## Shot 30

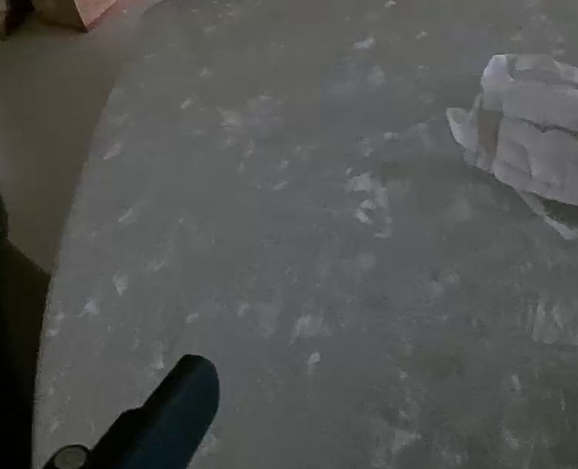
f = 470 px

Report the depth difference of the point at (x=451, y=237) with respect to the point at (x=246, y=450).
0.033 meters
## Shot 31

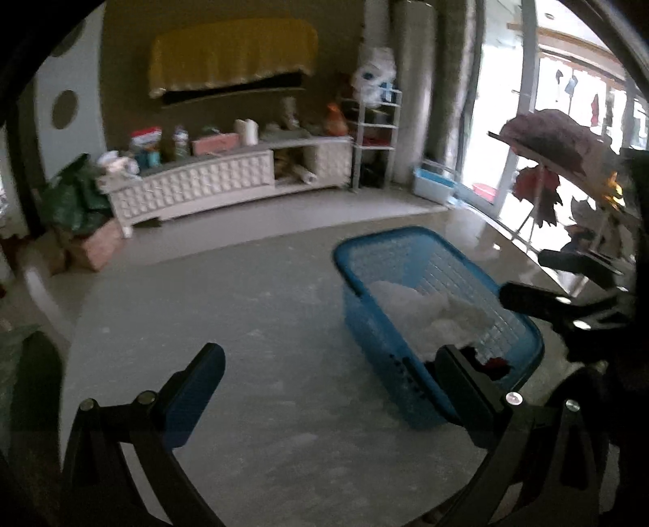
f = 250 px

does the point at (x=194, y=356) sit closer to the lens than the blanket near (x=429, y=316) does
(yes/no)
no
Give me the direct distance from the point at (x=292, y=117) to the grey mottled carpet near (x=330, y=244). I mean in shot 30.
0.089 meters
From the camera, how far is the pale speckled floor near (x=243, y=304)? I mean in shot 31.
0.400 meters
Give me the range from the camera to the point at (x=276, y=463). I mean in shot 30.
0.175 meters
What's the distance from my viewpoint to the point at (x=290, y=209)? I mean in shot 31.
1.539 meters
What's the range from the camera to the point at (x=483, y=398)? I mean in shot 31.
0.064 meters
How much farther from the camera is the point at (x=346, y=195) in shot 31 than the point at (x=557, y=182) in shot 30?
1.534 meters
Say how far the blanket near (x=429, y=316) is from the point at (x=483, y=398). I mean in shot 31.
0.201 meters
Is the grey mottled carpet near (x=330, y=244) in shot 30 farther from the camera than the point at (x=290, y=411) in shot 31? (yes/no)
no
